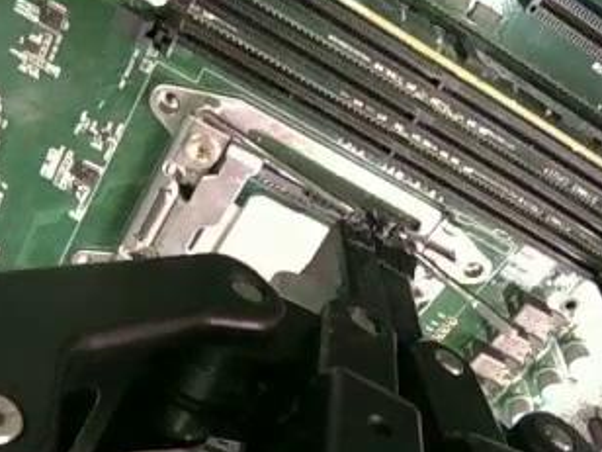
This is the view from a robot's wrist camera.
Prompt: Estimate depth: the spot at x=110, y=417. (in inches) Leave out the unit.
Response: 3.9

Prompt: Using depth, how far is the spot at x=110, y=417 from the spot at x=18, y=147, in inches? Leave out the unit.
Response: 5.0

Prompt: Depth of the spot at x=18, y=147 from the viewer, in inches? Leave out the unit.
Response: 8.1

Prompt: Is the spot at x=536, y=404 farther from the camera than the spot at x=348, y=151, or is it the other way around?
Response: spot at x=536, y=404

Prompt: what is distance of the spot at x=473, y=227 to the camera
(in inches) Leave out the unit.
Response: 8.3

Prompt: Need depth of the spot at x=393, y=245 from the camera. (in inches) Leave out the unit.
Response: 6.3

